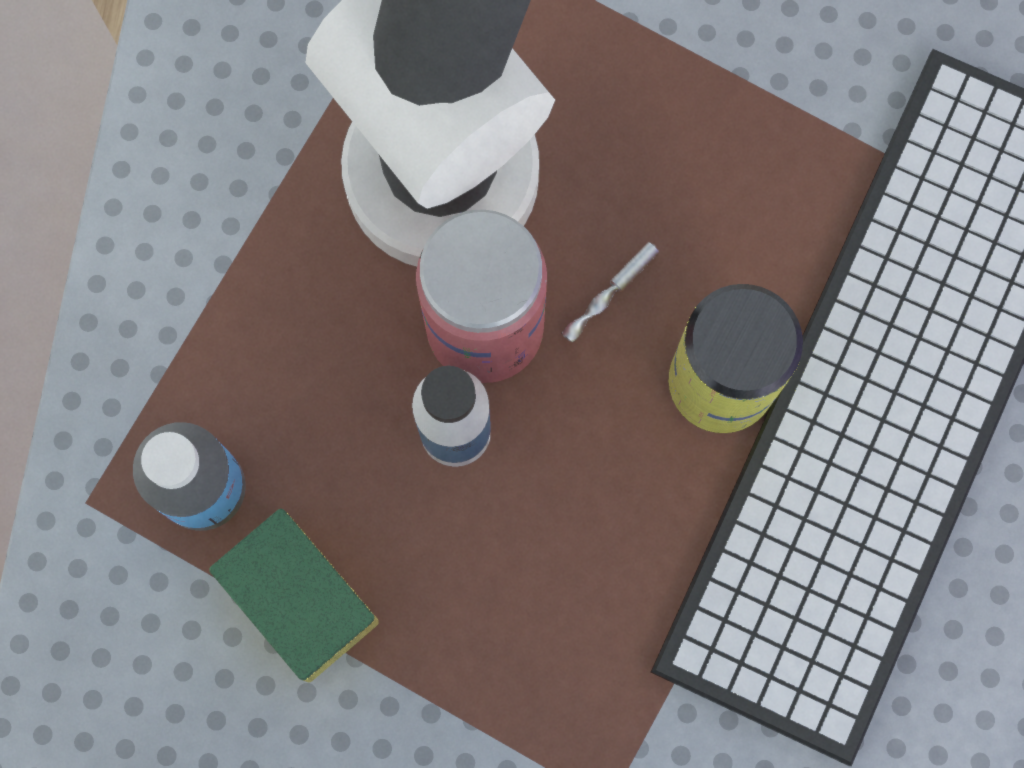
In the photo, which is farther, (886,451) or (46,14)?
(46,14)

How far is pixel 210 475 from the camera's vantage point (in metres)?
1.06

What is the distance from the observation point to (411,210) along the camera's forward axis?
1151mm

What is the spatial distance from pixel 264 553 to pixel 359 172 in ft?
0.79

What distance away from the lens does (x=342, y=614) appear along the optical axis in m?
1.10

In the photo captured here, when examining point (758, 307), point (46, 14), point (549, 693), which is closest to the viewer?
point (758, 307)

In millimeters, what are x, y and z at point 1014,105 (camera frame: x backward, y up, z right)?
(-1182, 175, 317)

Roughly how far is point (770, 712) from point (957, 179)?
13.87 inches

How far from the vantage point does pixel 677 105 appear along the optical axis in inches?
47.26

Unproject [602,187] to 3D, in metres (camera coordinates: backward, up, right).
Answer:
(-1.190, 0.125, 0.057)

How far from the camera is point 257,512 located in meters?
1.15

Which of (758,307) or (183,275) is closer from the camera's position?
(758,307)

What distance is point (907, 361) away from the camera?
3.785 ft

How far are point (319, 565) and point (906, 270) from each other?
0.40m

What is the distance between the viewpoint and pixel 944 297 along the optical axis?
1.16 metres

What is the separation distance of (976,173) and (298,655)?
51.3cm

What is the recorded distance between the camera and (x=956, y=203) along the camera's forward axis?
1.17 m
